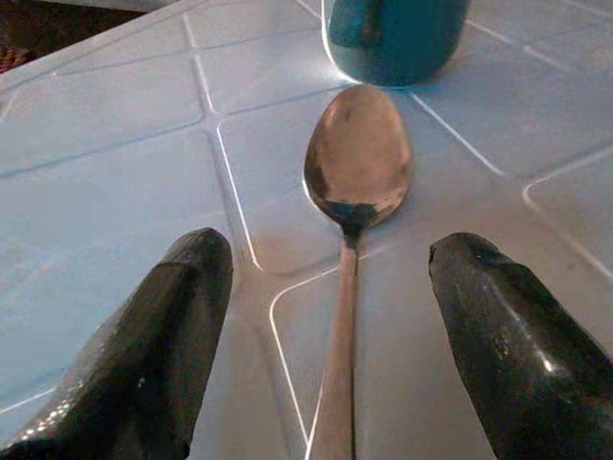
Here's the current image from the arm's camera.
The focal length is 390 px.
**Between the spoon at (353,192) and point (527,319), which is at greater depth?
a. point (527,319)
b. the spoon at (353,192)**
b.

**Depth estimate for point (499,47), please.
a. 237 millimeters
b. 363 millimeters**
a.

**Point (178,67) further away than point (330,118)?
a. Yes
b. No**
a.

